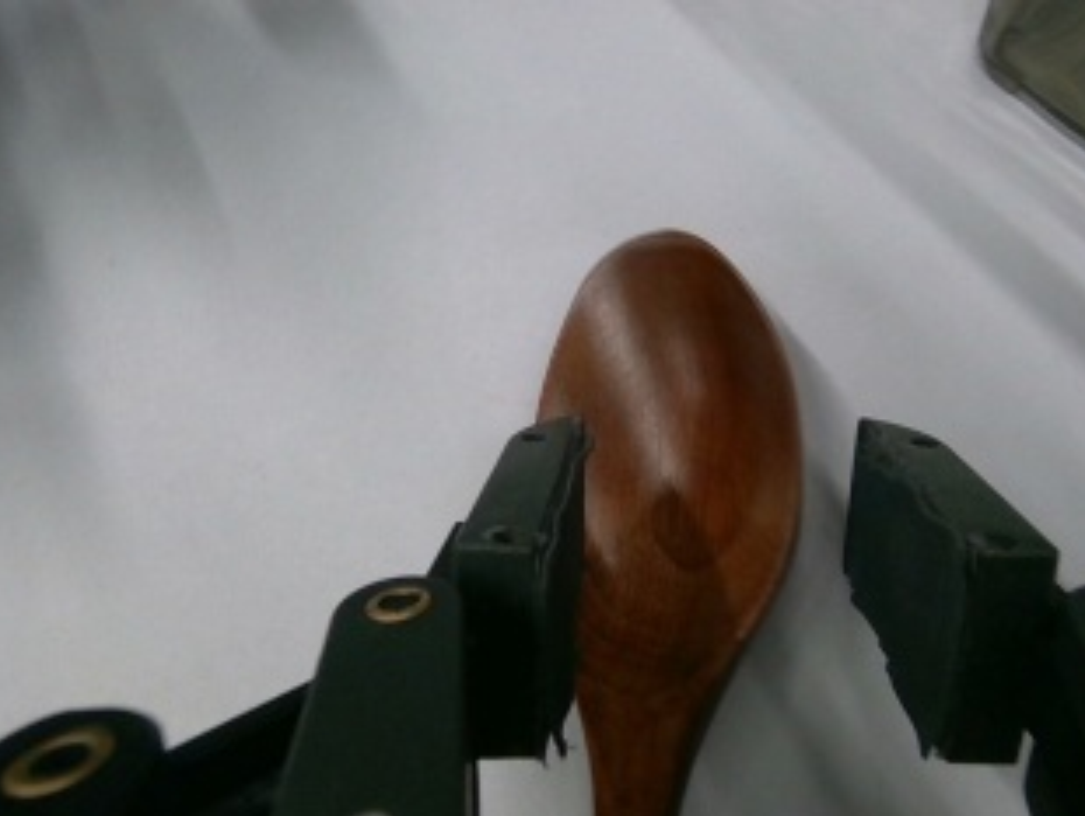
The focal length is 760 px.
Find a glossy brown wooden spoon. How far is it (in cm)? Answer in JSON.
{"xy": [684, 509], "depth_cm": 8.7}
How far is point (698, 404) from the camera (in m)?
0.085
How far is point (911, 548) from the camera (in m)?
0.078
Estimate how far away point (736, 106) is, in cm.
15.3
